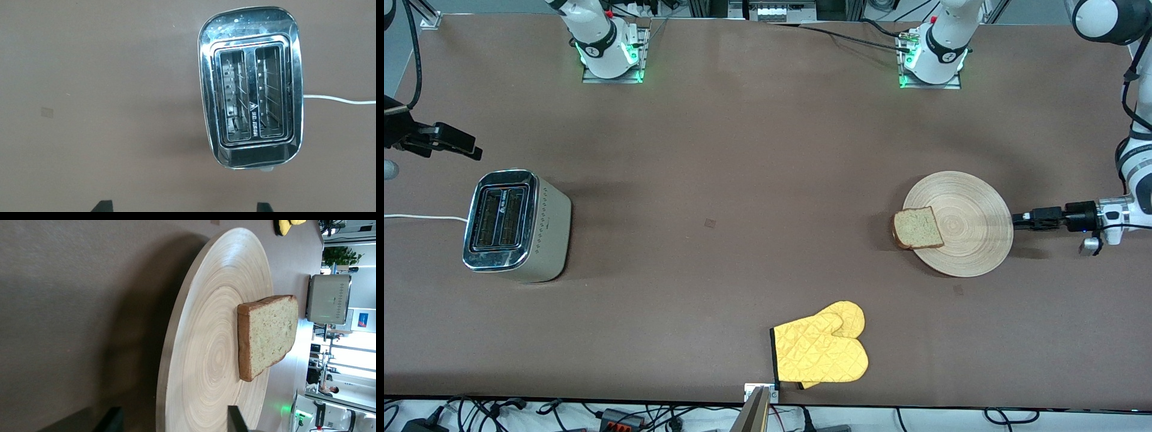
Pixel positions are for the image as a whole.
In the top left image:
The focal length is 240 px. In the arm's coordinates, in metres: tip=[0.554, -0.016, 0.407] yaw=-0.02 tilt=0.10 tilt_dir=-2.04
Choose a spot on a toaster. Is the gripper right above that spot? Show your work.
Toaster: at (252, 111)
Spot straight below the gripper: (204, 107)
Gap right in the image ~ 0.080 m
Gap up in the image ~ 0.025 m
Image right, in the arm's axes = (cos(yaw), sin(yaw)) = (cos(-0.02), sin(-0.02)) = (1.000, -0.020)
Image up, in the arm's axes = (-sin(yaw), cos(yaw)) = (0.020, 1.000)
Move = gap right * image right + gap up * image up = 0.080 * (1.000, -0.020) + 0.025 * (0.020, 1.000) = (0.081, 0.023) m
Target = tip + move = (0.554, -0.016) + (0.081, 0.023) = (0.635, 0.007) m
Distance to move = sqrt(0.081**2 + 0.023**2) = 0.084 m
Lined up (within 0.02 m)? 0.084 >= 0.02, so no
